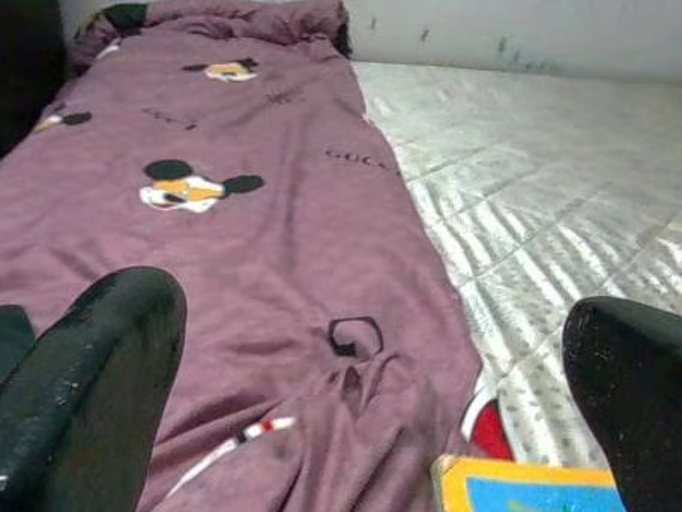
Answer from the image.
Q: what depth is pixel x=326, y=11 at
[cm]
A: 126.4 cm
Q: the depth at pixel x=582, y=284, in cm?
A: 60.6 cm
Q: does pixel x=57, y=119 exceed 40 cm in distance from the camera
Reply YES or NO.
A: YES
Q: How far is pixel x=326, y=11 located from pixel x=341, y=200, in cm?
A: 74.4 cm
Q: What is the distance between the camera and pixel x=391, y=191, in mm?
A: 714 mm
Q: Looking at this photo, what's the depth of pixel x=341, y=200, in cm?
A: 66.6 cm
